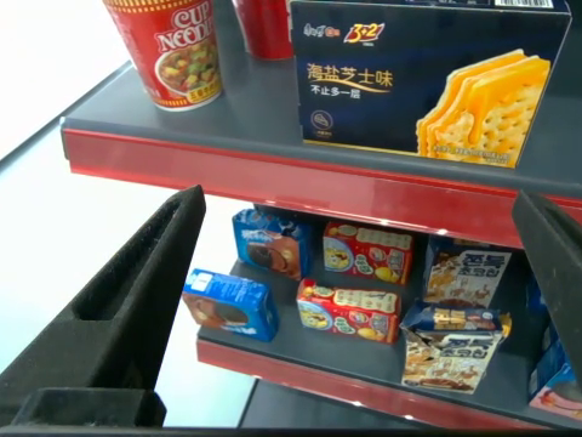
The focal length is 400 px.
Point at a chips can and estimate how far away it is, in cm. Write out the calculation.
Pixel: (164, 26)
Edges: (131, 56), (218, 47)
Apparent size = √((218 - 131)² + (56 - 47)²) = 87 px
Physical size ≈ 6.8 cm
Depth = focal length · physical size / apparent size = 400 · 6.8 / 87 = 31.3 cm
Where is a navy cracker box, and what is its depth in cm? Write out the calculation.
Pixel: (426, 72)
Edges: (298, 83), (546, 83)
Apparent size = 546 - 298 = 248 px
Physical size ≈ 15.4 cm
Depth = focal length · physical size / apparent size = 400 · 15.4 / 248 = 24.8 cm
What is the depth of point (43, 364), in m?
0.071
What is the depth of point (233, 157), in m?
0.307
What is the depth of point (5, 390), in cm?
6.6
